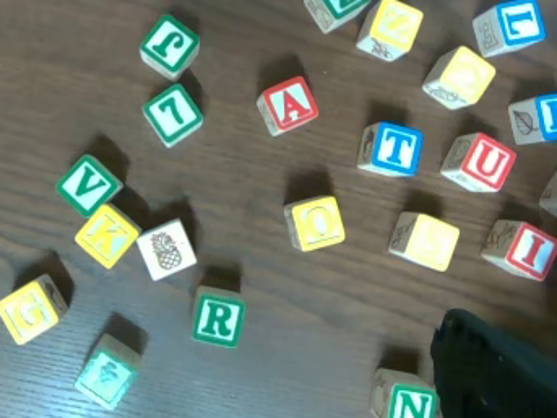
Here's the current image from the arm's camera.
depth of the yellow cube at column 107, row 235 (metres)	0.335
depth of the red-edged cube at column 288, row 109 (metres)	0.348
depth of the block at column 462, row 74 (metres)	0.355
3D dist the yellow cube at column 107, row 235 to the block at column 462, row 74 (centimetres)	25.9
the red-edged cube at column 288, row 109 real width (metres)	0.035
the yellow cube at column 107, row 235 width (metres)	0.030
